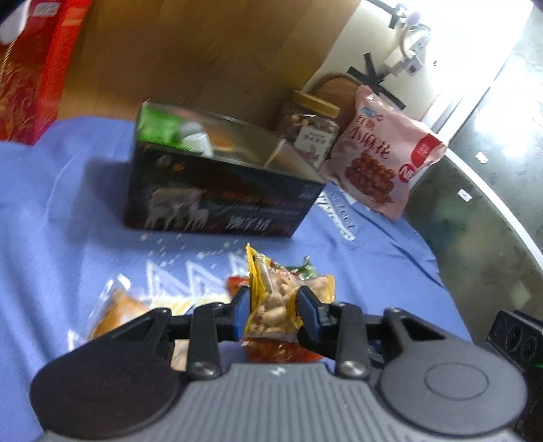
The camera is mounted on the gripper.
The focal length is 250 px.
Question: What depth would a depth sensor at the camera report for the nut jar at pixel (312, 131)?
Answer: 15.3 in.

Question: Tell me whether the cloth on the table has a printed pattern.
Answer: Yes, the cloth has a small repeated print on it.

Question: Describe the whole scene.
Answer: A black gripper reaches over a table covered with a blue patterned cloth and holds a small shiny packet. More packets lie nearby, and an open dark box sits behind them. A jar and a pink bag stand farther back, near some pale robotic equipment.

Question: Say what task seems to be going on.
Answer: Picking up small packets

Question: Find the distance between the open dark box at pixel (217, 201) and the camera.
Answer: 8.5 in.

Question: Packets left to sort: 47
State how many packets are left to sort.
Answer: 47 packets

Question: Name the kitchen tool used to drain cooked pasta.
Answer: A colander

